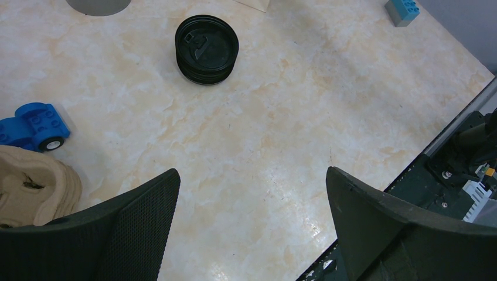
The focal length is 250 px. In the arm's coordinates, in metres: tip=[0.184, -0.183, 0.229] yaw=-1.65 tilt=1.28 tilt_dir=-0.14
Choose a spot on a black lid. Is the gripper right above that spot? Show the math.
Black lid: pixel (206, 39)
Spot straight below the gripper: (222, 215)
Error right in the picture ≈ -0.043 m
Error up in the picture ≈ 0.247 m
Picture right, in the arm's axes = (cos(yaw), sin(yaw)) = (cos(-1.65), sin(-1.65)) = (-0.079, -0.997)
Picture up, in the arm's axes = (-sin(yaw), cos(yaw)) = (0.997, -0.079)
Move = error right × picture right + error up × picture up = -0.043 × (-0.079, -0.997) + 0.247 × (0.997, -0.079) = (0.250, 0.023) m
Target = tip + move = (0.184, -0.183) + (0.250, 0.023) = (0.434, -0.160) m
Length of the move = √(0.250² + 0.023²) = 0.251 m
Lined up (within 0.02 m)? 0.251 ≥ 0.02, so no
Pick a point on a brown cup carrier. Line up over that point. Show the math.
Brown cup carrier: pixel (40, 182)
Spot straight below the gripper: (222, 215)
Error right in the picture ≈ -0.205 m
Error up in the picture ≈ 0.023 m
Picture right, in the arm's axes = (cos(yaw), sin(yaw)) = (cos(-1.65), sin(-1.65)) = (-0.079, -0.997)
Picture up, in the arm's axes = (-sin(yaw), cos(yaw)) = (0.997, -0.079)
Move = error right × picture right + error up × picture up = -0.205 × (-0.079, -0.997) + 0.023 × (0.997, -0.079) = (0.039, 0.203) m
Target = tip + move = (0.184, -0.183) + (0.039, 0.203) = (0.223, 0.020) m
Length of the move = √(0.039² + 0.203²) = 0.207 m
Lined up before the move (within 0.02 m)? 0.207 ≥ 0.02, so no
